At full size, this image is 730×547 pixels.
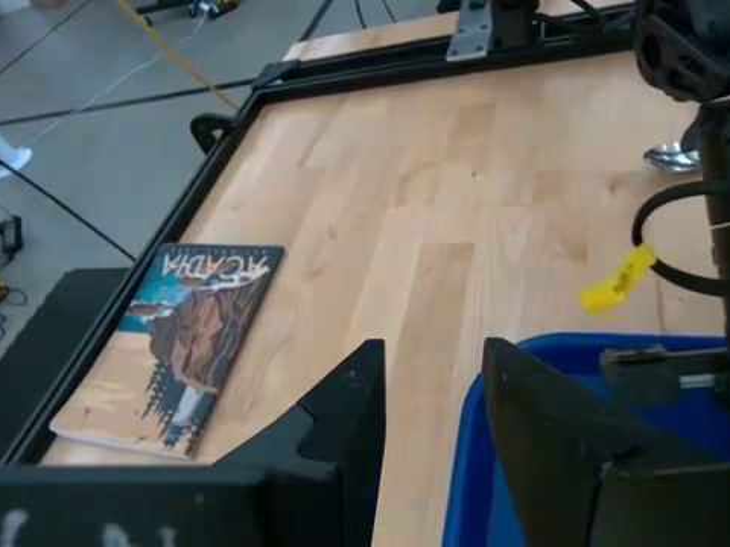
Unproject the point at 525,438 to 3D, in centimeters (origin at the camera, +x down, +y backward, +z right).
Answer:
(2.7, -7.9, 2.6)

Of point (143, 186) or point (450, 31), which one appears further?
point (143, 186)

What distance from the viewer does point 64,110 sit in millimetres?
3663

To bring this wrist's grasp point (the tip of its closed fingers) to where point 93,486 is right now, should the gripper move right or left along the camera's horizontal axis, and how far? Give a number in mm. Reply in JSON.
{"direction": "left", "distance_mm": 35}

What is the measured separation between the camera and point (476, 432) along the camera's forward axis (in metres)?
0.317

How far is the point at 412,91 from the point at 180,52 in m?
3.594

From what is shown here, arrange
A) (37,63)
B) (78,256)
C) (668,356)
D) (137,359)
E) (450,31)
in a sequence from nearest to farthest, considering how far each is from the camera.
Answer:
(668,356), (137,359), (450,31), (78,256), (37,63)

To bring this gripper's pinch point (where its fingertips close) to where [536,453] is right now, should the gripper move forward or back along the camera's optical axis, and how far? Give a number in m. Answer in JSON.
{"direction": "back", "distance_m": 0.034}

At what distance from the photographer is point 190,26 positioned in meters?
3.948

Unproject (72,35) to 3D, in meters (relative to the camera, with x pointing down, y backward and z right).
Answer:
(-2.288, -4.862, -2.809)

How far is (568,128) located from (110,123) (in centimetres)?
340.0

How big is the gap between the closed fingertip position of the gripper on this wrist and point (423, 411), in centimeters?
25.8

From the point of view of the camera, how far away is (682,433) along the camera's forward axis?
11.18 inches

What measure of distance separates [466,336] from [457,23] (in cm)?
49.2

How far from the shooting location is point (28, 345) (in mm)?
2141

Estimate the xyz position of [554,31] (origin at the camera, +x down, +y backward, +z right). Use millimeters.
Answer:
(-292, -581, 228)

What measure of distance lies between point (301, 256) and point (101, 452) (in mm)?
246

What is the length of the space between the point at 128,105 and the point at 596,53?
11.261 feet

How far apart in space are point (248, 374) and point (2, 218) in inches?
128.59

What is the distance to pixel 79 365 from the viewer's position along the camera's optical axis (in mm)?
485

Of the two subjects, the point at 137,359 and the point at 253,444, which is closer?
the point at 253,444

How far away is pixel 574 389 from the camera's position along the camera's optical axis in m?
0.076

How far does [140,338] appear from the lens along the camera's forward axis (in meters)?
0.491

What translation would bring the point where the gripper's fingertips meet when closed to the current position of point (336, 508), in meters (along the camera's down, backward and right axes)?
(0.006, 0.054, -0.019)

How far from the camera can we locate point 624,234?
1.276 feet

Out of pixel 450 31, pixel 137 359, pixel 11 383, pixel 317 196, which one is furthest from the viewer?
pixel 11 383

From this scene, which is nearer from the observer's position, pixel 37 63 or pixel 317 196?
pixel 317 196
